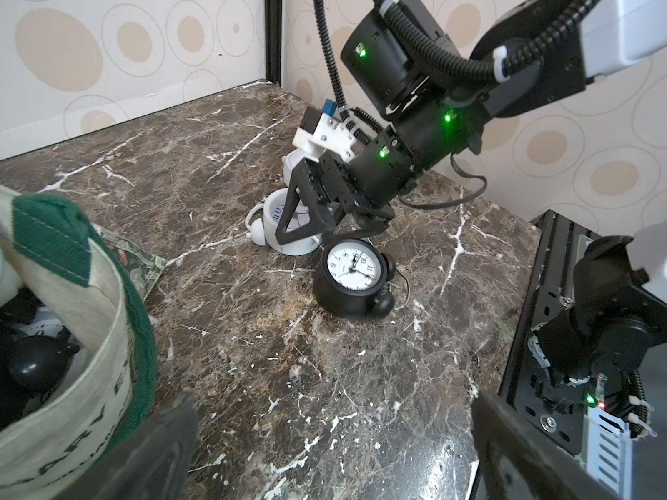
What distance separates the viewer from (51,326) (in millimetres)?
208

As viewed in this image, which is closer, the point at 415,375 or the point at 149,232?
the point at 415,375

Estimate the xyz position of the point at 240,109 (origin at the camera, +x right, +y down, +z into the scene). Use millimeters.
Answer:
(-198, -281, 598)

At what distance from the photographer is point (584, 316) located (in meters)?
0.269

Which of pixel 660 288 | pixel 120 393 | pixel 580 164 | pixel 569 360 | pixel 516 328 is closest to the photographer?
pixel 120 393

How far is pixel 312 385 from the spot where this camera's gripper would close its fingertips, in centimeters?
20.9

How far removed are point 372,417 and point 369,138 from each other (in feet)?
0.892

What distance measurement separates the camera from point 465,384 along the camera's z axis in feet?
1.027

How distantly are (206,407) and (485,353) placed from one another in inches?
12.37

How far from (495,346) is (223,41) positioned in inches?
29.88

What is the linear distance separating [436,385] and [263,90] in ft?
2.228

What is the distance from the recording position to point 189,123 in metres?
0.540

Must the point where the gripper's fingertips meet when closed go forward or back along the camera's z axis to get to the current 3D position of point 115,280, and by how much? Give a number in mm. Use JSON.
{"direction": "forward", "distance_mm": 47}

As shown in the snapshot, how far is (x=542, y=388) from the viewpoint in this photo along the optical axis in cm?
30.8

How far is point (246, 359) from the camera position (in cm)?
29.2

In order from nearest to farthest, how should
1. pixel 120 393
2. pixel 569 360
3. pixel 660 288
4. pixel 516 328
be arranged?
1. pixel 120 393
2. pixel 660 288
3. pixel 569 360
4. pixel 516 328

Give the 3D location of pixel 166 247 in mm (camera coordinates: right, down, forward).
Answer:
(-216, -3, 361)

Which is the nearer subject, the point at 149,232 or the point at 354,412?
the point at 354,412

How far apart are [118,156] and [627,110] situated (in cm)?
79.3

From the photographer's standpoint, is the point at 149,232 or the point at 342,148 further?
the point at 149,232

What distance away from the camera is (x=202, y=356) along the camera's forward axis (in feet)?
0.942

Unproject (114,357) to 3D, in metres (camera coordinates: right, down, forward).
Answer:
(-0.104, 0.048, 0.132)

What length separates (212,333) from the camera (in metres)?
0.303

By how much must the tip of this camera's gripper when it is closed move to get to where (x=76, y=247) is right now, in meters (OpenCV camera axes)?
(-0.129, -0.051, 0.045)

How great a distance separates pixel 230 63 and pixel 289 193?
564 millimetres

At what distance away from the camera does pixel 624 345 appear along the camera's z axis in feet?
0.805

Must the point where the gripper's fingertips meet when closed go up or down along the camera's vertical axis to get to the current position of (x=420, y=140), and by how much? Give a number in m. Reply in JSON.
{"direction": "up", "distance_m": 0.138}
